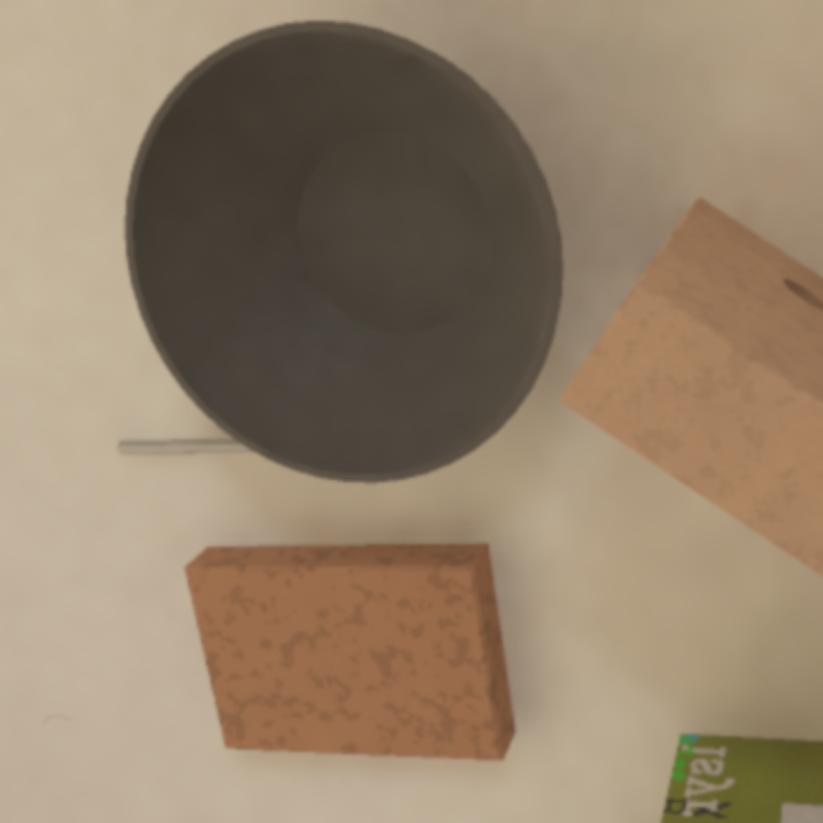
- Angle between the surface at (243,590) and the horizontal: 0 degrees
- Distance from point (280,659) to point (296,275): 87mm
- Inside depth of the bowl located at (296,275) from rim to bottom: 30mm
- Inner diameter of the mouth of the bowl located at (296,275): 80mm
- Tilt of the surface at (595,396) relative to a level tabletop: 0 degrees
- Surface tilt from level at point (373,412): 55 degrees
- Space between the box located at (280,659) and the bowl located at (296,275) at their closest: 32mm
